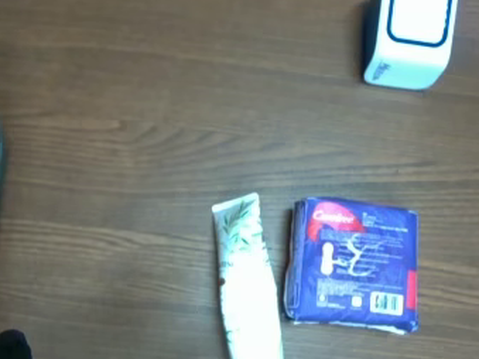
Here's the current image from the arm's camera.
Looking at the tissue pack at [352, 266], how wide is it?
12.6 centimetres
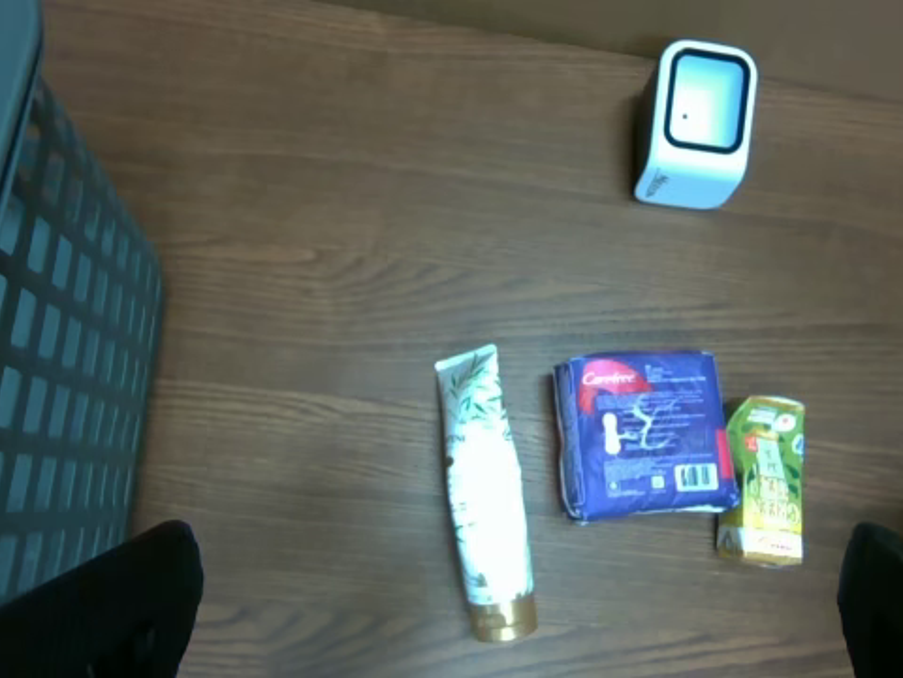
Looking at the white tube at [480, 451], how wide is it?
5.1 centimetres
